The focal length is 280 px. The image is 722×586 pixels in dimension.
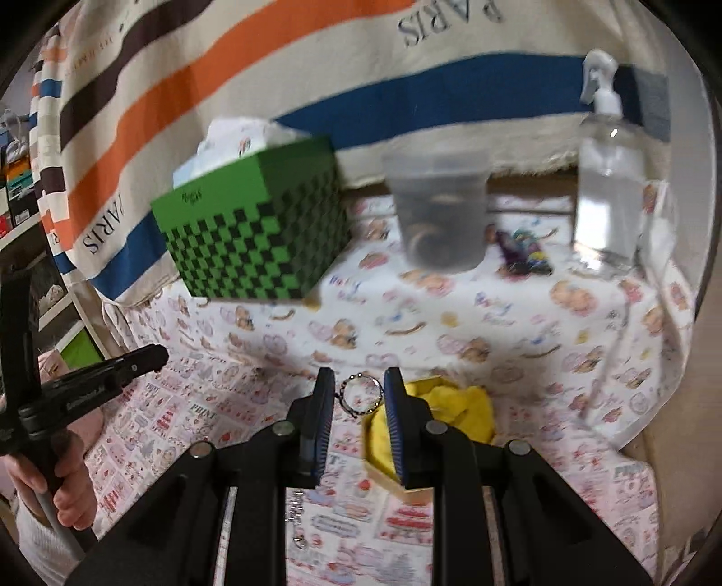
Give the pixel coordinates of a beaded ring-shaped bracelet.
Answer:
(361, 395)

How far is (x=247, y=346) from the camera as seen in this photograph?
1.139ft

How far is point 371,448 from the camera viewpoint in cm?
22.5

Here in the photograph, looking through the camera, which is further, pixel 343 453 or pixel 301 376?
pixel 301 376

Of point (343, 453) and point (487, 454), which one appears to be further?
point (343, 453)

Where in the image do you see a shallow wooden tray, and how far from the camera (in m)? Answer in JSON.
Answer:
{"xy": [383, 469], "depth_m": 0.201}

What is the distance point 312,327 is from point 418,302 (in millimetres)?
116

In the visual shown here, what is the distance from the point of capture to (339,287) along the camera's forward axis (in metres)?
0.253

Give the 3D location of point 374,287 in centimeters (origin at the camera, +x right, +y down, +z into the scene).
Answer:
(1.3, -1.5, 24.3)

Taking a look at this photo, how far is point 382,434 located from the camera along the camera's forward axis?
0.775 ft

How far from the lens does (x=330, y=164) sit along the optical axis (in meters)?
0.273

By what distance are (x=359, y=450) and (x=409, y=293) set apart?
0.163 m

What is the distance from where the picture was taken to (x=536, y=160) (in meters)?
0.189

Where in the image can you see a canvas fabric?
(316, 54)

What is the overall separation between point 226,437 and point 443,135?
0.413 meters

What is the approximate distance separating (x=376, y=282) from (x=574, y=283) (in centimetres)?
17.7

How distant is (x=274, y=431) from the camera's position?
0.075 metres

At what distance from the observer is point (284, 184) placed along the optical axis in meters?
0.201

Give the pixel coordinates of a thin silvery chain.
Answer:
(295, 519)

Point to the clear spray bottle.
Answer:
[606,180]

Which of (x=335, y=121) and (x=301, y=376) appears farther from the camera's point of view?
(x=301, y=376)

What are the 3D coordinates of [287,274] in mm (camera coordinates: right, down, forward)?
(-61, -25, 229)

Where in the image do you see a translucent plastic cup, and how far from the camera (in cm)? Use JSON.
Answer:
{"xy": [439, 212], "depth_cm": 20.3}
